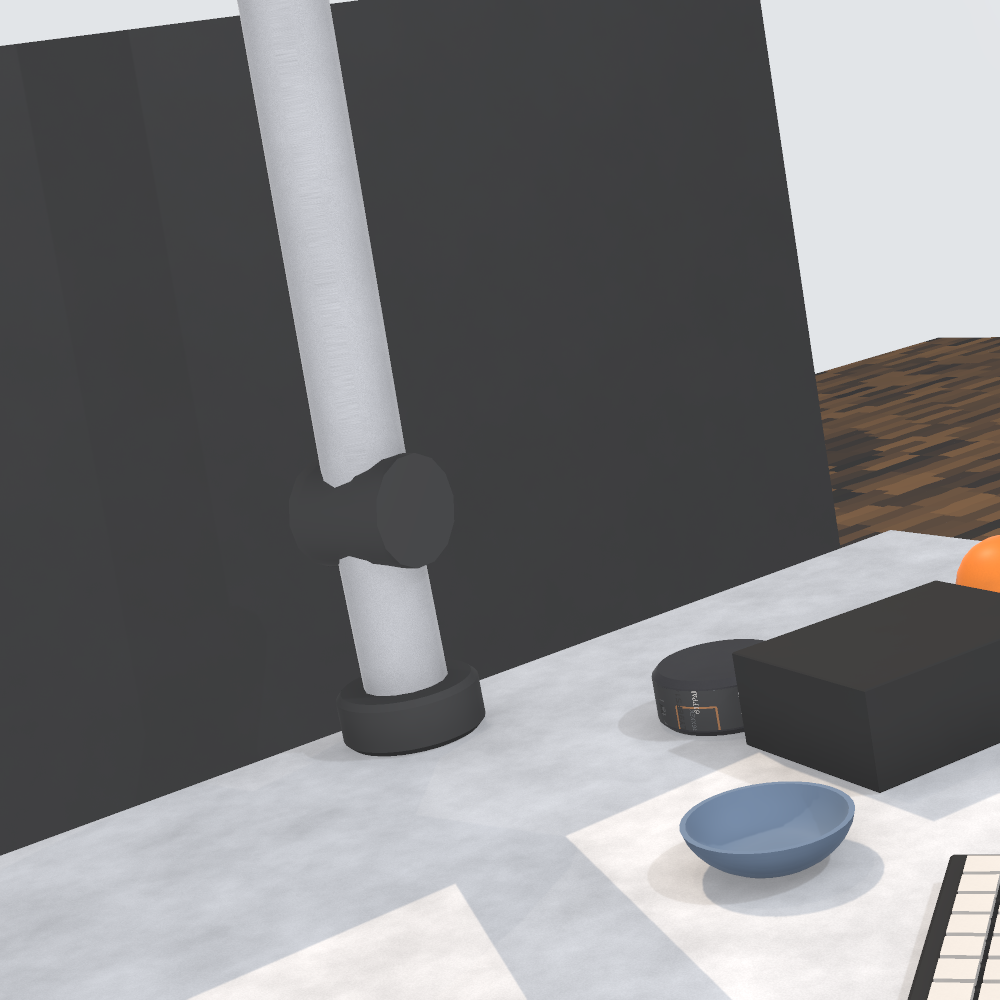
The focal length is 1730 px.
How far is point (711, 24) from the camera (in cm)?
139.2
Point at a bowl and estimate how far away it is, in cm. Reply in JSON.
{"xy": [768, 827], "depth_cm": 87.6}
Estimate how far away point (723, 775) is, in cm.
97.1
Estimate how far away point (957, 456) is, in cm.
487.8
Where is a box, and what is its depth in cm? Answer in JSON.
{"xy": [879, 686], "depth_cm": 89.9}
